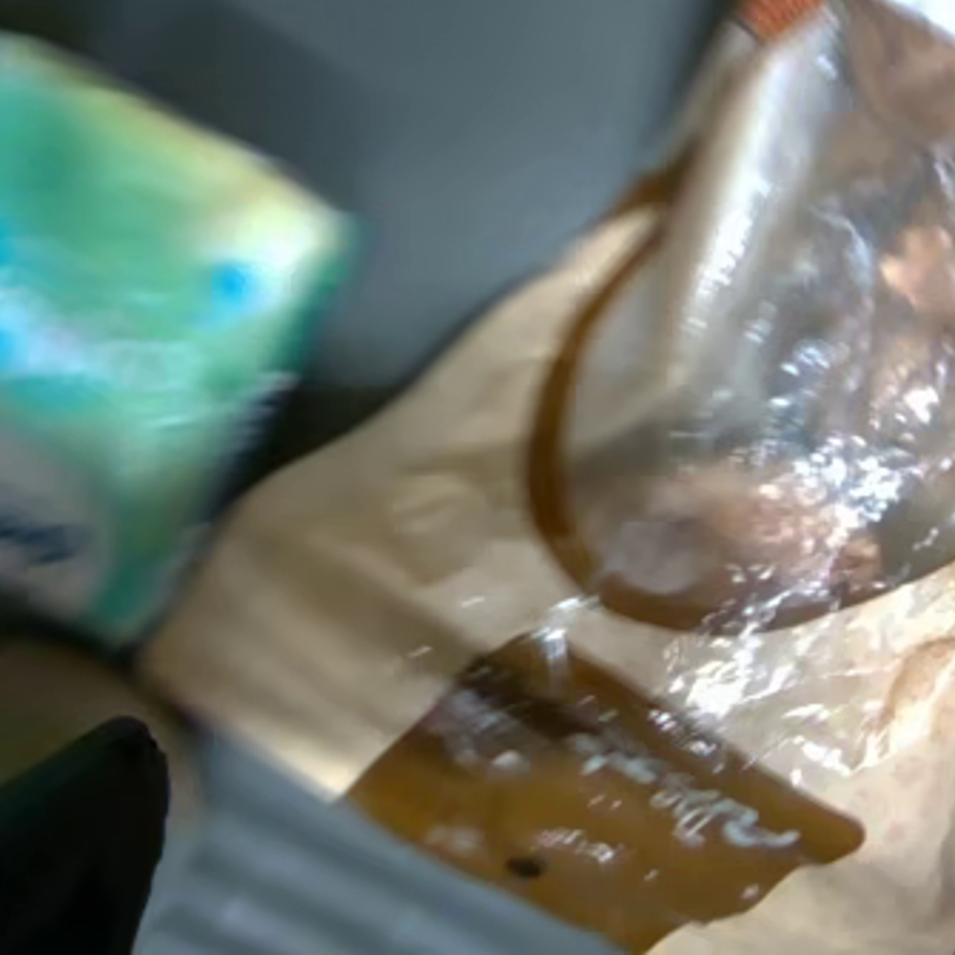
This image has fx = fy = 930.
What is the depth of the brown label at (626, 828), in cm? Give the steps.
True size ~ 7.1 cm
Endpoints: (433, 710), (752, 905)
Size in pixels = sqrt((752 - 433)**2 + (905 - 710)**2) = 374 px
Distance from the camera = focal length * true size / size in pixels = 930 * 7.1 / 374 = 17.7 cm
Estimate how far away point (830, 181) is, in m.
0.150
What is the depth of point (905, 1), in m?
0.142
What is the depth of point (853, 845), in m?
0.165
